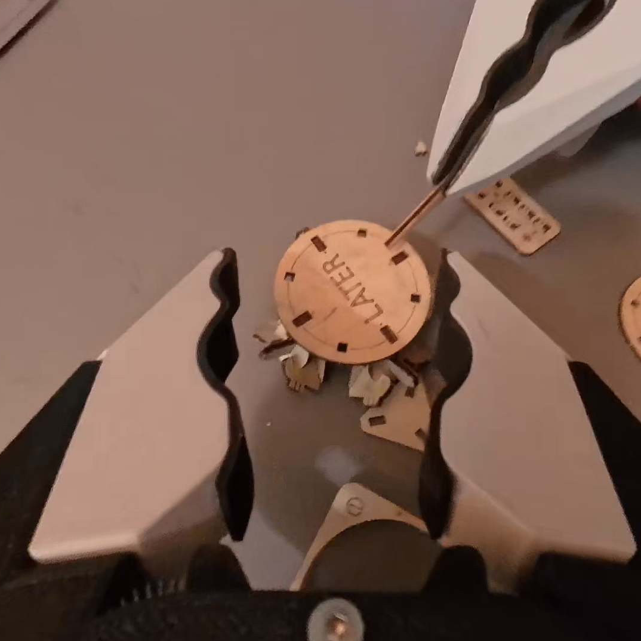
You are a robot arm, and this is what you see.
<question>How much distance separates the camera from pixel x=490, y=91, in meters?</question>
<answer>0.147 m.</answer>
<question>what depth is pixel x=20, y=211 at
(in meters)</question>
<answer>0.207 m.</answer>
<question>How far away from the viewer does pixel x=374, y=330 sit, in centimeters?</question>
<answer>15.7 cm.</answer>
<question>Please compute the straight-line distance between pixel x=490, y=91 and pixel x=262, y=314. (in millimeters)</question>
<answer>113 mm.</answer>
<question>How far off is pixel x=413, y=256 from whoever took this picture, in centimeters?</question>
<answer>16.8 cm.</answer>
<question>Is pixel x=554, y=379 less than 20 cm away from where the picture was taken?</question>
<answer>Yes.</answer>
